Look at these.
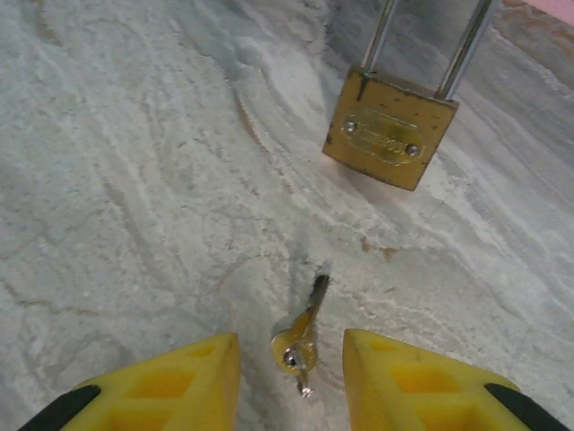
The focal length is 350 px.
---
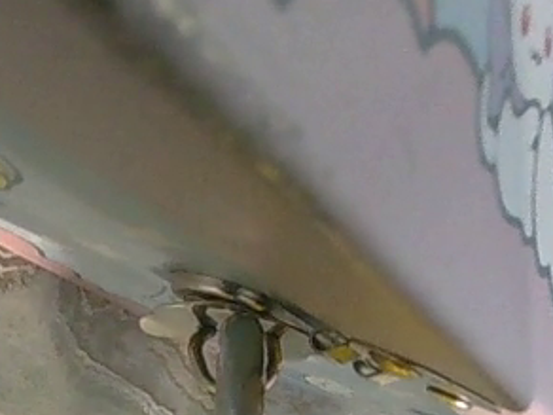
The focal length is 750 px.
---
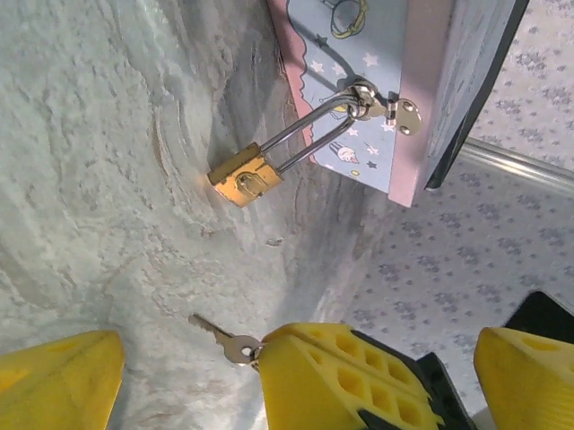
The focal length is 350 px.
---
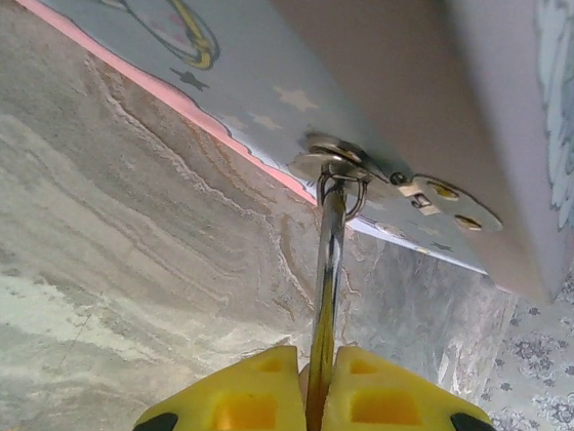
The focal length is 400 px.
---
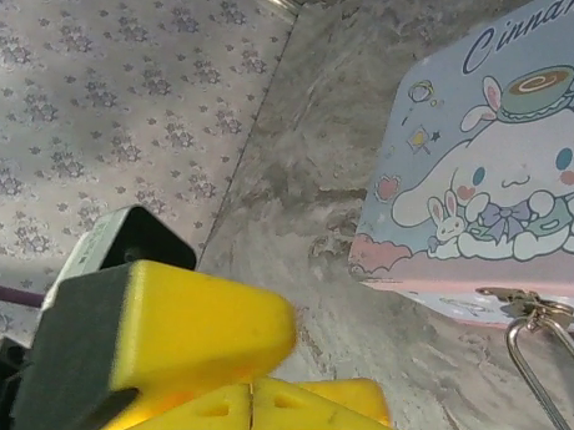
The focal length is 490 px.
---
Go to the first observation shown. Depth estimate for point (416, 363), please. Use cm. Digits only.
7.2
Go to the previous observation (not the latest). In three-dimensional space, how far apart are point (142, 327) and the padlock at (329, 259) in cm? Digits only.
5.9
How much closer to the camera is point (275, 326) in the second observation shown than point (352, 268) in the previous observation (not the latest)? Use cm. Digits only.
10.0
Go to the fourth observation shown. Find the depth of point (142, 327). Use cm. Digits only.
10.3
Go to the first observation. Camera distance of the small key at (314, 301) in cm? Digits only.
11.4
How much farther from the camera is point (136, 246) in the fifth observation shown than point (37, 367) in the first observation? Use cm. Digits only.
5.6
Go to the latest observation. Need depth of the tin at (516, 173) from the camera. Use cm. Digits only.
18.7
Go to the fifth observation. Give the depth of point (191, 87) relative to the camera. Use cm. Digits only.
76.7
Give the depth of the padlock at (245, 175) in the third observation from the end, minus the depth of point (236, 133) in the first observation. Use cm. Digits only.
3.1
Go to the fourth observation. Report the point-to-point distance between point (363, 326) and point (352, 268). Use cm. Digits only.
4.1
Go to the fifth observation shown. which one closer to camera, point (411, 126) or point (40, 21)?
point (411, 126)
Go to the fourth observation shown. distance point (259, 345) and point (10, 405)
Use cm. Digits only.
7.3
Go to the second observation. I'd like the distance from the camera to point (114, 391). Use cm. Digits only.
12.8
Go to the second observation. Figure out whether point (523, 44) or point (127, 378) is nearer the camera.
point (523, 44)
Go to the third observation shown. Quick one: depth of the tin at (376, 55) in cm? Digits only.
13.1
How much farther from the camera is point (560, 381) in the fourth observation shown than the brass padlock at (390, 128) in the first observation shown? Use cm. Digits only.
43.3
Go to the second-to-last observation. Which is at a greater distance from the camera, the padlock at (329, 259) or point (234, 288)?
point (234, 288)
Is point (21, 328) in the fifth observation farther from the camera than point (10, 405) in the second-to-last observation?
yes
